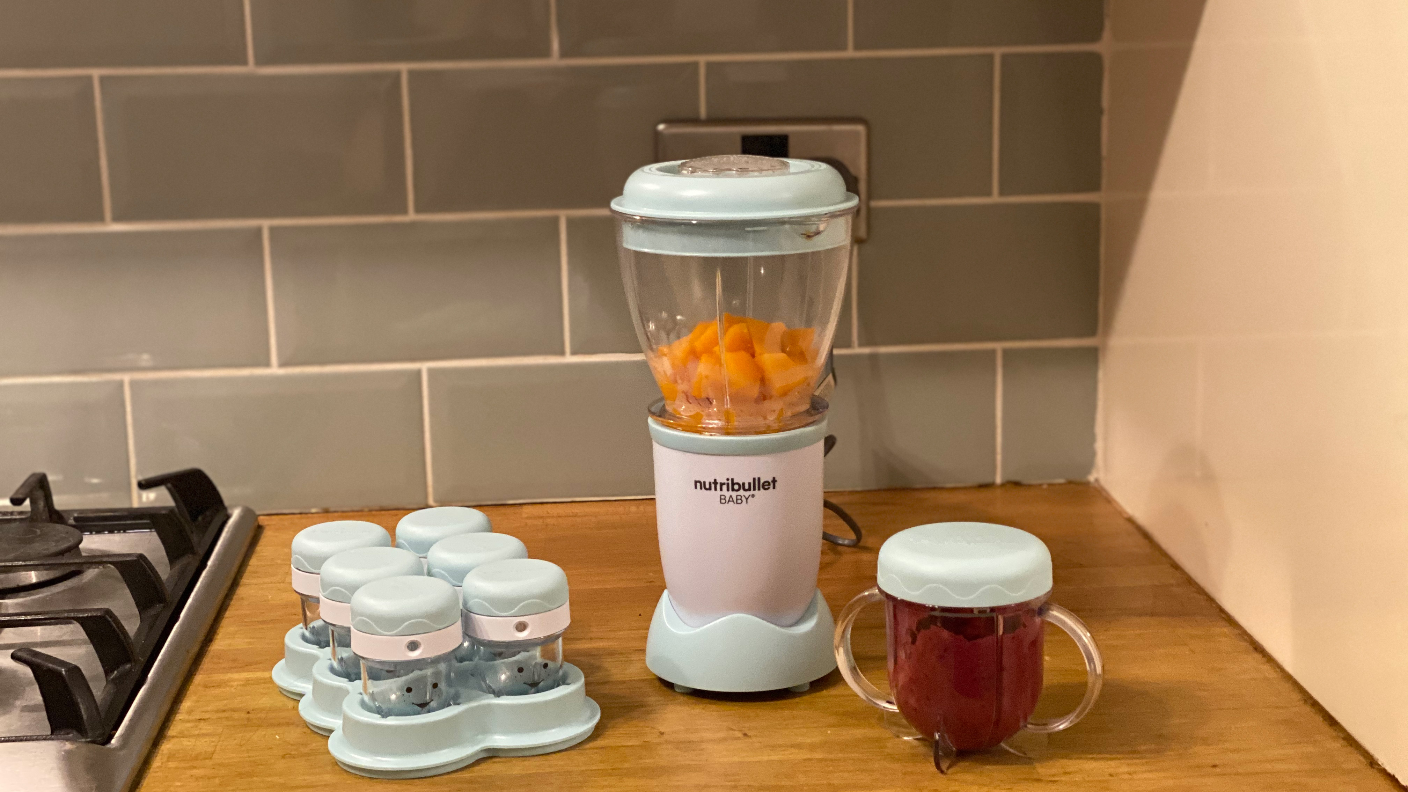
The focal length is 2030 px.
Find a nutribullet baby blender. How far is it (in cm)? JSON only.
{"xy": [738, 405], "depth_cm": 117.4}
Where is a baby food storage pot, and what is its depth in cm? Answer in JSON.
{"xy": [965, 636], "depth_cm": 107.0}
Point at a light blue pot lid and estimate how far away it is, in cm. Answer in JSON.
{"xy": [965, 565], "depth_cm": 105.3}
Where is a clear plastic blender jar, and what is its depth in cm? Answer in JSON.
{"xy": [735, 285], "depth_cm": 121.3}
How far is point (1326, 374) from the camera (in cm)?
113.9
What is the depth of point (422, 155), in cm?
147.1
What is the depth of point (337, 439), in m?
1.516
